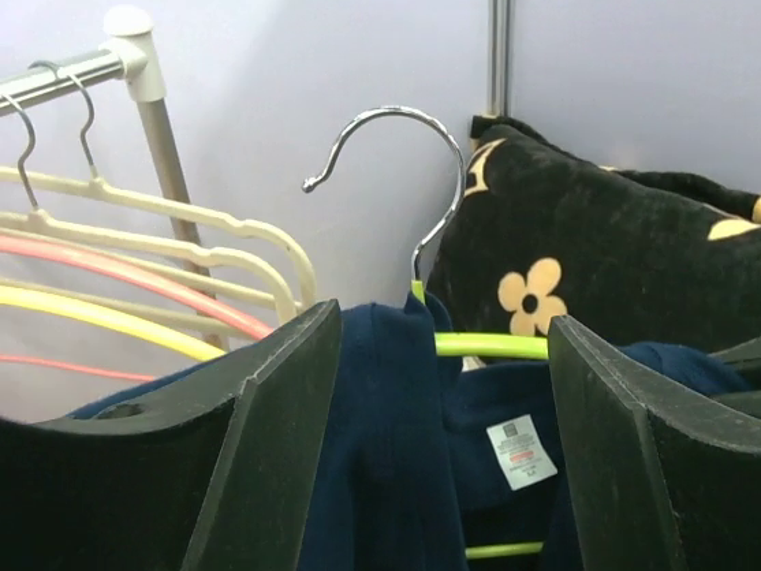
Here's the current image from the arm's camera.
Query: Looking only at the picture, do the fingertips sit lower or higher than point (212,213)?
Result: lower
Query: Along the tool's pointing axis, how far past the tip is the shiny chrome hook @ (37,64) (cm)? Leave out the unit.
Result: 21.7
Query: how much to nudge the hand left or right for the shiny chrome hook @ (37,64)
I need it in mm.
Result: 261 left
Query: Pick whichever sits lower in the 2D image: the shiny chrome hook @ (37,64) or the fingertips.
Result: the fingertips
